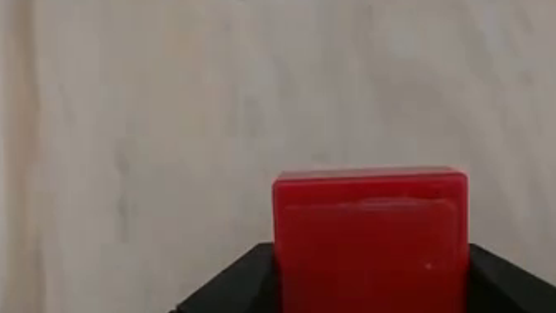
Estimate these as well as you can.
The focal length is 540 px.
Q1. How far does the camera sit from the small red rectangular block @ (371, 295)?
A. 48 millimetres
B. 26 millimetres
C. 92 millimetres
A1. C

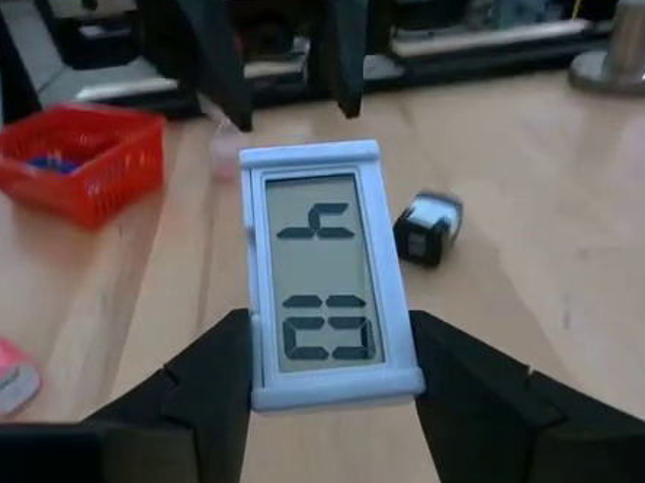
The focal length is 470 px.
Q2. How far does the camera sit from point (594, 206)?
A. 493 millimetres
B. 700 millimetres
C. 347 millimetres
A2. C

